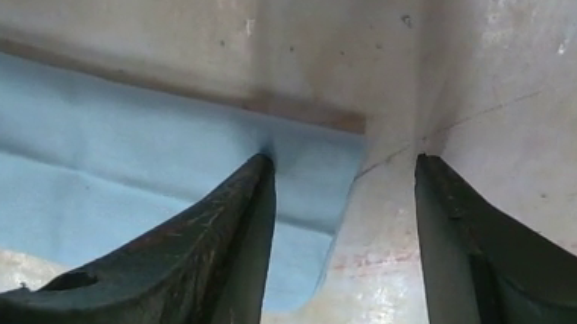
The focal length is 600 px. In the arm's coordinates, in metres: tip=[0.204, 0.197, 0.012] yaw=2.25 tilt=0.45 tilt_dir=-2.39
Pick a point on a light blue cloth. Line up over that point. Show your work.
Light blue cloth: pixel (44, 162)
Spot straight below the gripper: (348, 160)
Offset right in the image ≈ -0.080 m
Offset up in the image ≈ -0.004 m
Image right, in the arm's axes = (cos(yaw), sin(yaw)) = (cos(2.25), sin(2.25)) = (-0.628, 0.778)
Image up, in the arm's axes = (-sin(yaw), cos(yaw)) = (-0.778, -0.628)
Move = offset right · image right + offset up · image up = -0.080 · (-0.628, 0.778) + (-0.004) · (-0.778, -0.628) = (0.053, -0.060) m
New position = tip + move = (0.204, 0.197) + (0.053, -0.060) = (0.257, 0.137) m
Distance to move = √(0.053² + (-0.060)²) = 0.080 m
Lined up before the move (within 0.02 m)? 0.080 ≥ 0.02, so no
